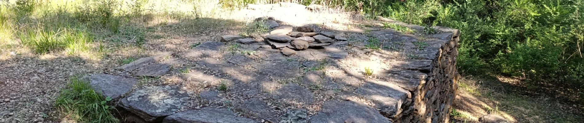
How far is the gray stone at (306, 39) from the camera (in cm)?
481.6
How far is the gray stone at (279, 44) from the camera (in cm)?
463.3
